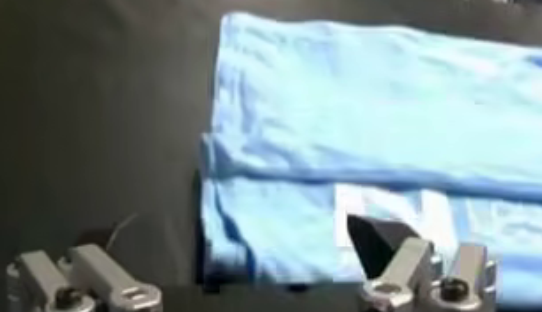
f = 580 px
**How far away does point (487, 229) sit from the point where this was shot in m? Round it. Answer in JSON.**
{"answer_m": 0.30}

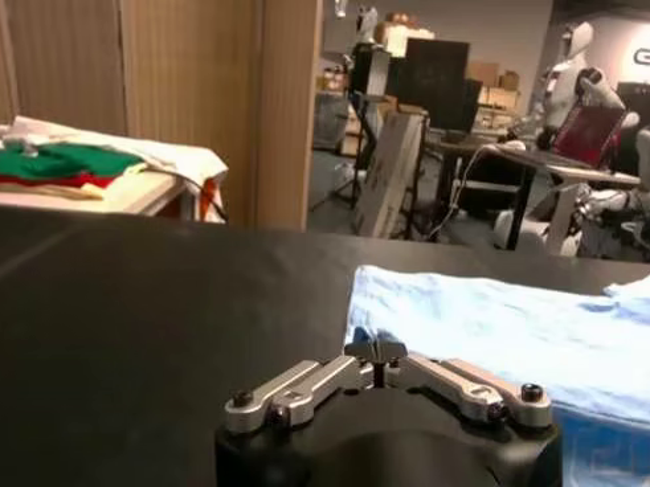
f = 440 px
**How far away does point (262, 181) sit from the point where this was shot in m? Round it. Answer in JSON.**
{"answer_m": 1.91}

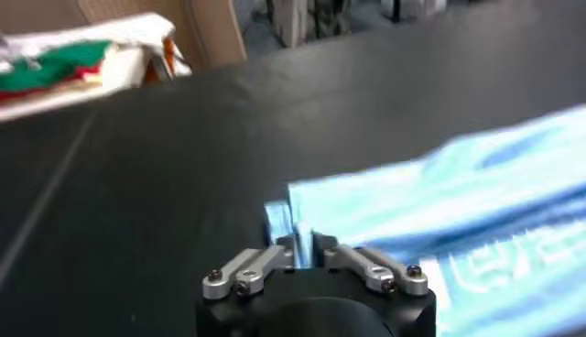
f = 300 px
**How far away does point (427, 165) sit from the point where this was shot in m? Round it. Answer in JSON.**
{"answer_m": 0.29}

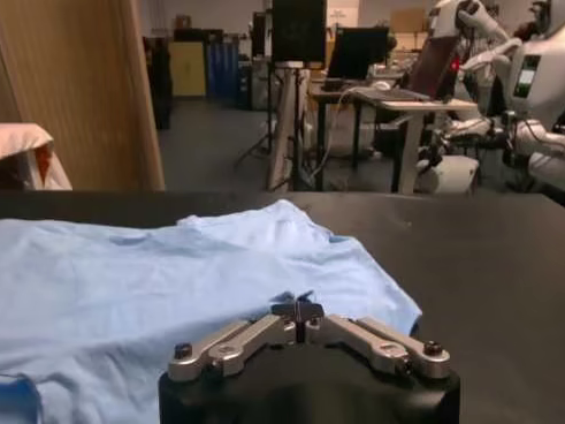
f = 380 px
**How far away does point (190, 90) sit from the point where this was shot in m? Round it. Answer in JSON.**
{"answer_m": 6.53}

